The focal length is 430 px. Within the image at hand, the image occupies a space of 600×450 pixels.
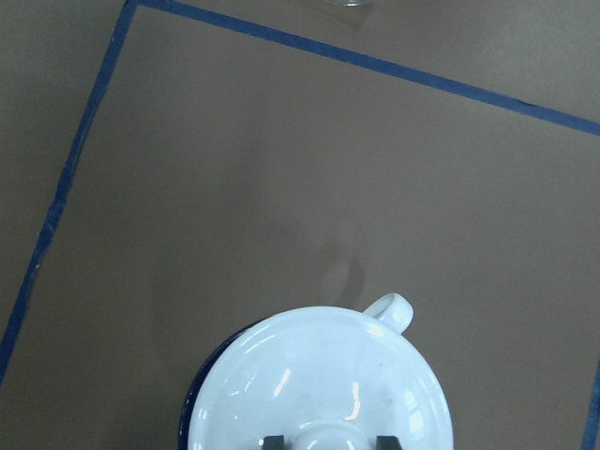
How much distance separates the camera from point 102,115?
312mm

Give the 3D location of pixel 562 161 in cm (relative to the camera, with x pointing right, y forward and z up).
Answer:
(19.1, 31.5, 4.7)

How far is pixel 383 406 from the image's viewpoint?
177mm

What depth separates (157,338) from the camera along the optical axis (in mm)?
291

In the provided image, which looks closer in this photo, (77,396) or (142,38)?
(77,396)

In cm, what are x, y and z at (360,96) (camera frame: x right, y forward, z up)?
(4.4, 31.7, 9.5)

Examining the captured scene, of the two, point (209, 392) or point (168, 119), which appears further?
point (168, 119)

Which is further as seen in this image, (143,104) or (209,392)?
(143,104)

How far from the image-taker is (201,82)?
31.5 centimetres

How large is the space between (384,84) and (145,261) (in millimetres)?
211

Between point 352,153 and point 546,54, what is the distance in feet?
0.55

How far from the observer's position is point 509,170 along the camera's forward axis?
31.3cm

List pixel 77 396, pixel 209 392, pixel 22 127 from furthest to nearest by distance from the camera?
pixel 22 127, pixel 77 396, pixel 209 392

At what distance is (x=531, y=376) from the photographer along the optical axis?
299 millimetres

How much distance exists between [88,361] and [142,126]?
0.17 m

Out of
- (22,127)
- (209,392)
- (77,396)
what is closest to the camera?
(209,392)

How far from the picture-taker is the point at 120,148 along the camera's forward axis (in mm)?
308

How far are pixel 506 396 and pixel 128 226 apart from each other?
284 mm

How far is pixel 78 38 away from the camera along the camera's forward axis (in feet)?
1.04

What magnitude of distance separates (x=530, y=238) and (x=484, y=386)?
108mm

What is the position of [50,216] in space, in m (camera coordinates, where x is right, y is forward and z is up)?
(-0.172, 0.299, 0.007)

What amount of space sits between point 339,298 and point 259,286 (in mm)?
56

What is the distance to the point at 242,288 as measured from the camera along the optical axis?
0.30m
